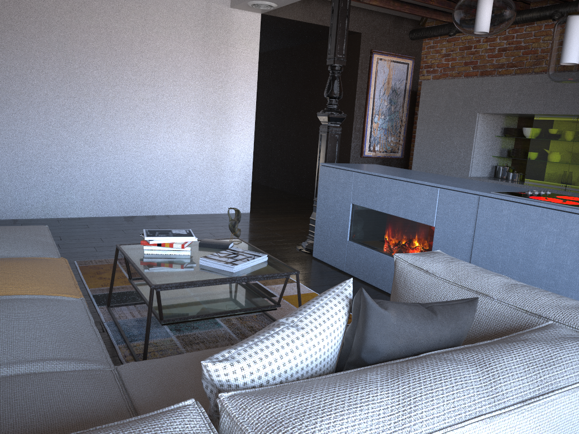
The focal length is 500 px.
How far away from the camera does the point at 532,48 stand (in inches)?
228

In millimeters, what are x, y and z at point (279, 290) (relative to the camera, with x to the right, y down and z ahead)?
(-72, 488, 3467)

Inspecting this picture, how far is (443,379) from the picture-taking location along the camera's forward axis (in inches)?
39.7

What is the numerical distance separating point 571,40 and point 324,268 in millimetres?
2356

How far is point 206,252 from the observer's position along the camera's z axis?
2.79 meters

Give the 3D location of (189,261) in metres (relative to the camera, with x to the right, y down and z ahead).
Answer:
(-0.52, 0.22, 2.59)

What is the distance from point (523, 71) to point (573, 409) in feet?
18.8

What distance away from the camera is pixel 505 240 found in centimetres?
272

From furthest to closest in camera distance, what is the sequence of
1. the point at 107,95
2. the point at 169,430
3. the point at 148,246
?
the point at 107,95 → the point at 148,246 → the point at 169,430

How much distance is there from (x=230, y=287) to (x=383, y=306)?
5.97 feet

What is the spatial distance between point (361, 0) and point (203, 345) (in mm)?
4778

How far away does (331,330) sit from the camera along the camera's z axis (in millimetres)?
1151

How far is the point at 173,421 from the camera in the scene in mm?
817

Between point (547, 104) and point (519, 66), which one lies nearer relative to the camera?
point (547, 104)

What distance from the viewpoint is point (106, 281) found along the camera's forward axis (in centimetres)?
341

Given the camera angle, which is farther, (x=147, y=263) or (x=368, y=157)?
(x=368, y=157)

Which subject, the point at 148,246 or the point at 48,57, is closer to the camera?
the point at 148,246

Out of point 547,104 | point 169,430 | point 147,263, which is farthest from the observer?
point 547,104

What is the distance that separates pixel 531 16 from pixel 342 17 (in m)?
2.53

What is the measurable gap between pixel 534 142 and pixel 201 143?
3.72 metres

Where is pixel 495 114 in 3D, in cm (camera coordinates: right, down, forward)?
(236, -121, 577)

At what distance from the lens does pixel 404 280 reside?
6.49 ft

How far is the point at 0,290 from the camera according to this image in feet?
6.62
